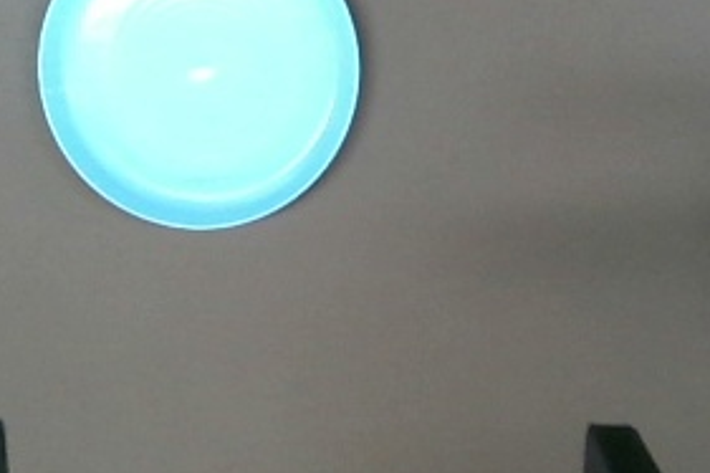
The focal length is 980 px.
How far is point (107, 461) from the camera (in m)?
0.61
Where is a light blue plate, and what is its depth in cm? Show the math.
Location: (200, 49)
Opposite edges: (39, 68), (357, 68)
Size in pixels = 357 - 39 = 318 px
Actual size ~ 18.6 cm
Distance = focal length * actual size / size in pixels = 980 * 18.6 / 318 = 57.3 cm
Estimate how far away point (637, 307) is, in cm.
58.6
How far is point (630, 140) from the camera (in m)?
0.58
